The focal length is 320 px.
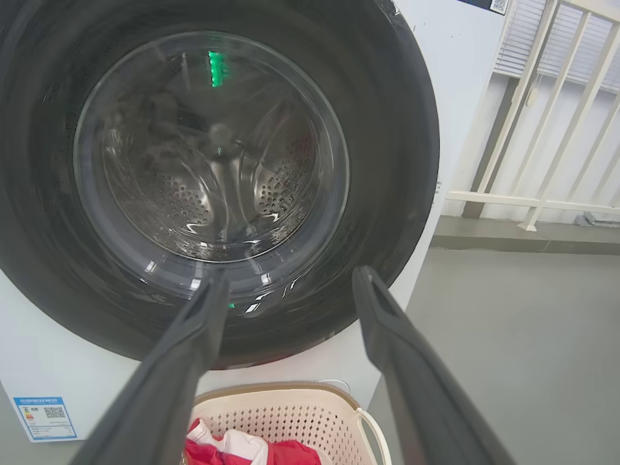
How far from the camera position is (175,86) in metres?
0.337

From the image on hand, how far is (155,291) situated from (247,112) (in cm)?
25.6

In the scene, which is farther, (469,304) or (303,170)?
(469,304)

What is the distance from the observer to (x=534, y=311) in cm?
120.7

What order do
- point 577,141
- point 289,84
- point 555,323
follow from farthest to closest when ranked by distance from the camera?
1. point 577,141
2. point 555,323
3. point 289,84

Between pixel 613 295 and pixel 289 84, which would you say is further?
pixel 613 295

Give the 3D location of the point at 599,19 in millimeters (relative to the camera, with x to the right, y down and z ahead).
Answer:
(1255, -925, 1392)

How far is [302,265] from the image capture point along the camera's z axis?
460mm

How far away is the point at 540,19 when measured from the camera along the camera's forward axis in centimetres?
140.3

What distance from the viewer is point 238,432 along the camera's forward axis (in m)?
0.481

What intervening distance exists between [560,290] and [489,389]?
87.3 cm

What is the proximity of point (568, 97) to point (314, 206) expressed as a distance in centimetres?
179.9

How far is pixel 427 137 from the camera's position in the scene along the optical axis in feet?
1.188

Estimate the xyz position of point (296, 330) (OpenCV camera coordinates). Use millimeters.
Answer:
(-18, 141, 444)

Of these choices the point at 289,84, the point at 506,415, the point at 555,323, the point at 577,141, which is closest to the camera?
the point at 289,84

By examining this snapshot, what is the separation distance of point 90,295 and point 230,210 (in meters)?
0.200

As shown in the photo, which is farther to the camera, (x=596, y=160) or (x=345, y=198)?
(x=596, y=160)

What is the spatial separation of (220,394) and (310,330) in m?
0.199

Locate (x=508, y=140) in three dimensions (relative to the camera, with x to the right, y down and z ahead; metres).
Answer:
(1.060, -0.489, 1.744)

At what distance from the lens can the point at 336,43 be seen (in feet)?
1.030

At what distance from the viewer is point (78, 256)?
13.56 inches

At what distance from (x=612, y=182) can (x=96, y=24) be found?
249.7cm

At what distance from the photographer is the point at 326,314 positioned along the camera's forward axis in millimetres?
445
